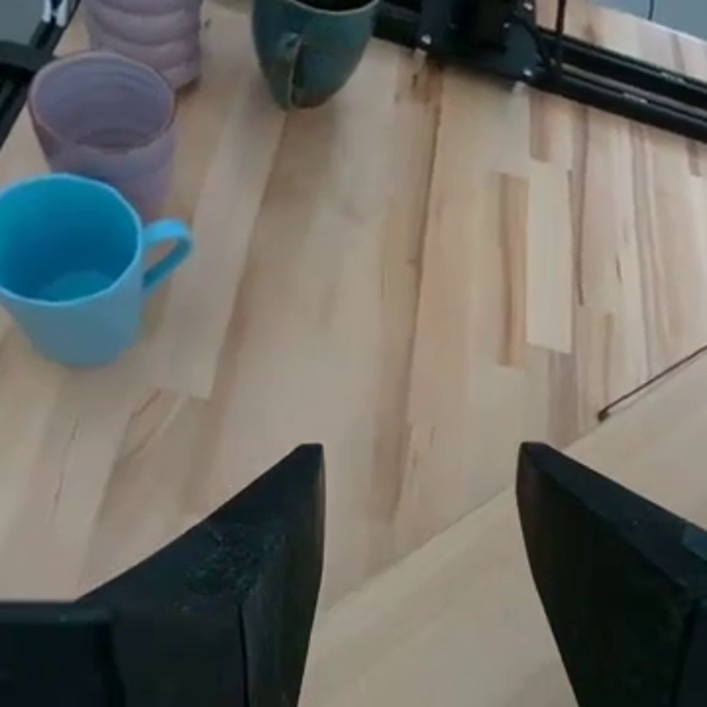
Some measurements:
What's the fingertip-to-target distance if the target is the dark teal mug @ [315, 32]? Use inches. 17.5 inches
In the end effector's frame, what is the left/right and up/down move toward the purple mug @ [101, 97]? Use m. Left by 0.189 metres, up by 0.070 metres
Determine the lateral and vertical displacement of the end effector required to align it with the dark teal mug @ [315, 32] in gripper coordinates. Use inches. Left by 2.0 inches, up by 4.6 inches
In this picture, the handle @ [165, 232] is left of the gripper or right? Left
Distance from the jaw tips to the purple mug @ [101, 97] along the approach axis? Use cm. 35.7 centimetres
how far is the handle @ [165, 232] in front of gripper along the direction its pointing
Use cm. 28.9 centimetres
